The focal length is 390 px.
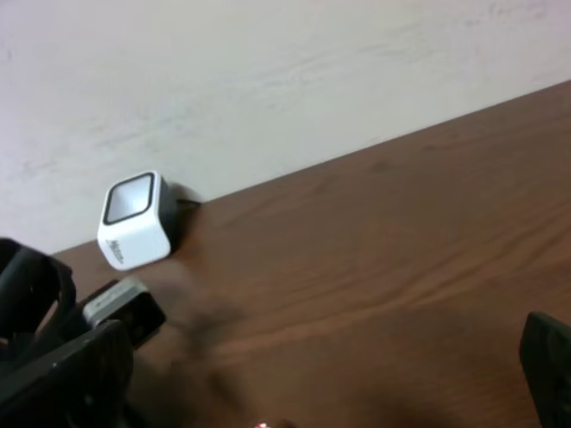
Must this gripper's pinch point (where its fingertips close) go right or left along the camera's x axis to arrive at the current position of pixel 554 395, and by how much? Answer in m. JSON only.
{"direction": "right", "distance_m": 0.050}

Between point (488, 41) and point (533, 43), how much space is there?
0.213 feet

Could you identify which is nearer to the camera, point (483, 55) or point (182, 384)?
point (182, 384)

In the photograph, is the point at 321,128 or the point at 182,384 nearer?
the point at 182,384

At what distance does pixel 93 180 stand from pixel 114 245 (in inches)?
6.21

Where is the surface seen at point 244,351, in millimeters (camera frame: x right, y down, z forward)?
(-34, 117, 332)

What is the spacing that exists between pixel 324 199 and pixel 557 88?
37.2cm

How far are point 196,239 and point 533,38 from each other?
53.2 centimetres

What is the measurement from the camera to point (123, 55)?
52.2 centimetres

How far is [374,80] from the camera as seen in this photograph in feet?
1.725

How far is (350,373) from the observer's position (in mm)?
273

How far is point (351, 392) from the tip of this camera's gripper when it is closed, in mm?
192

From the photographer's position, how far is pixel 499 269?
0.970ft

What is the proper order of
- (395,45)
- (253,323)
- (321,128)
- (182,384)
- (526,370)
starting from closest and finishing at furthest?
1. (526,370)
2. (182,384)
3. (253,323)
4. (395,45)
5. (321,128)

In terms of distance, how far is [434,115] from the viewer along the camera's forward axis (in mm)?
547

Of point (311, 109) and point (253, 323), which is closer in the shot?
point (253, 323)

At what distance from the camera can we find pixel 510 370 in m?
0.228

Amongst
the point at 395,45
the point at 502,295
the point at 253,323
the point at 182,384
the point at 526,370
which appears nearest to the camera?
the point at 526,370

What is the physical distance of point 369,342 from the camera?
289 millimetres

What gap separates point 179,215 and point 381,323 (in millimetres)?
397

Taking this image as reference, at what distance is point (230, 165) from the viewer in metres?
0.594

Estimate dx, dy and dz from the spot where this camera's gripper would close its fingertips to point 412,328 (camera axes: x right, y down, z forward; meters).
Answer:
(0.087, 0.052, 0.189)

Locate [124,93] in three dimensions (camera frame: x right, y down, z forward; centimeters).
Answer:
(-21.8, -16.5, 54.6)

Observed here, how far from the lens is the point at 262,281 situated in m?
0.403

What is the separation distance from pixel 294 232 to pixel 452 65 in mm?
321

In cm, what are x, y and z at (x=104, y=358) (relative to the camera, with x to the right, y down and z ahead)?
(-3.9, 3.1, 8.7)

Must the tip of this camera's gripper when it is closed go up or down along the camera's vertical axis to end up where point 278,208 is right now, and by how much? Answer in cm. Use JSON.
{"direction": "up", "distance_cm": 4.2}
